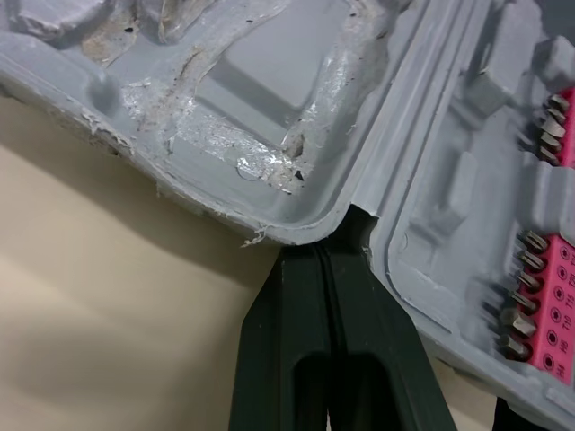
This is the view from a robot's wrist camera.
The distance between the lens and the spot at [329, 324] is 6.3 cm.
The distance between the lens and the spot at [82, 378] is 7.8 cm.
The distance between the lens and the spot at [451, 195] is 11.4 cm.
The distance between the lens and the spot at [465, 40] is 12.7 cm.
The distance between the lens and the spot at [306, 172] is 10.2 cm.
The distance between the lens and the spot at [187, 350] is 8.7 cm.
